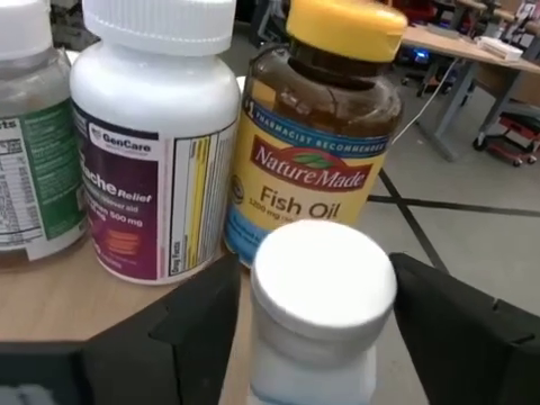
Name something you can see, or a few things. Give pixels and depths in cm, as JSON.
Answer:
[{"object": "dark amber bottle", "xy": [318, 134], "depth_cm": 14.7}, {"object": "small white-capped bottle", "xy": [318, 295], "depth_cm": 8.6}, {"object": "white bottle", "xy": [152, 146], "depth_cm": 13.6}]

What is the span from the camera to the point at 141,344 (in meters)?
0.06

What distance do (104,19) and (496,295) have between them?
6.618ft

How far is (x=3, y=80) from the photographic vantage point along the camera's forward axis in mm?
131

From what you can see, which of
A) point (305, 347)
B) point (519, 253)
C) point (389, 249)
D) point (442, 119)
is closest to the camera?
point (305, 347)

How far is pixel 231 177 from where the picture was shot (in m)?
0.19

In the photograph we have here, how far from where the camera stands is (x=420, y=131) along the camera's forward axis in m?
3.15

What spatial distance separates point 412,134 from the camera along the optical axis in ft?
9.97

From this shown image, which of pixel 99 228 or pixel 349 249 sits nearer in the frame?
pixel 349 249

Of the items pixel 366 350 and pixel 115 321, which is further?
pixel 115 321

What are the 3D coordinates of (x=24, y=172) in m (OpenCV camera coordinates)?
(-0.100, -0.012, 0.149)

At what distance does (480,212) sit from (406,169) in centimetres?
54.9

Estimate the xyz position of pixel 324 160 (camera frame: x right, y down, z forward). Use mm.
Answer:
(23, -18, 153)

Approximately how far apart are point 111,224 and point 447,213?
2342 mm

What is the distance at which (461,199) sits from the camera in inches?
93.18

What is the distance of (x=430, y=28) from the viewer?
2.99m

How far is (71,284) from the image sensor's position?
6.96 inches

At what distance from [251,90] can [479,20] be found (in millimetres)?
3631
